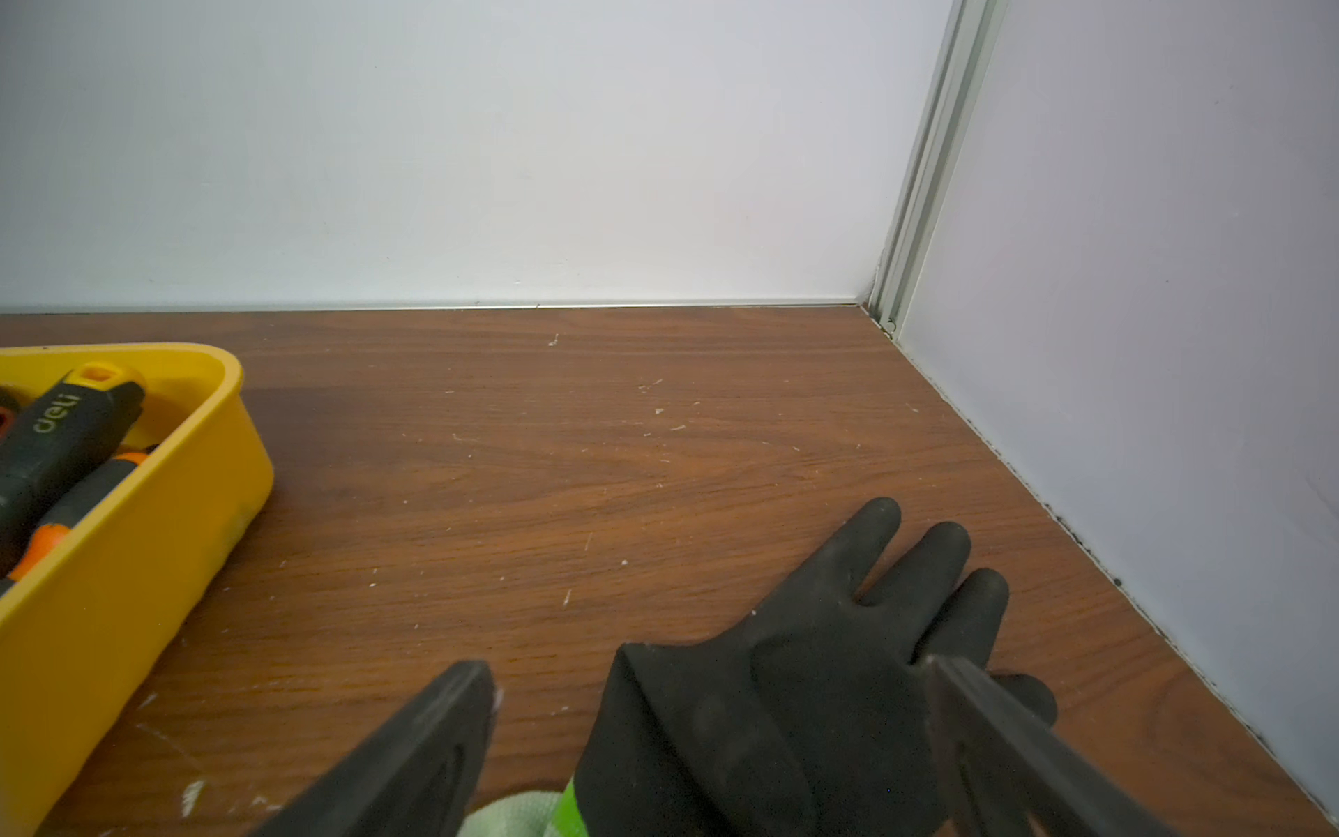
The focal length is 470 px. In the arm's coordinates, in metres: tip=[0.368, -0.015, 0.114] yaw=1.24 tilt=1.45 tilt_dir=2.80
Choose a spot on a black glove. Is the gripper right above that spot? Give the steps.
Black glove: pixel (818, 674)
Spot straight below the gripper: below the image
Offset right in the image ≈ 0.044 m
Offset up in the image ≈ 0.048 m
Image right, in the arm's axes = (cos(yaw), sin(yaw)) = (cos(1.24), sin(1.24)) = (0.325, 0.946)
Image up, in the arm's axes = (-sin(yaw), cos(yaw)) = (-0.946, 0.325)
Move = offset right × image right + offset up × image up = 0.044 × (0.325, 0.946) + 0.048 × (-0.946, 0.325) = (-0.031, 0.057) m
Target = tip + move = (0.368, -0.015) + (-0.031, 0.057) = (0.337, 0.042) m
Distance to move = √((-0.031)² + 0.057²) = 0.065 m
Lined up (within 0.02 m)? 0.065 ≥ 0.02, so no
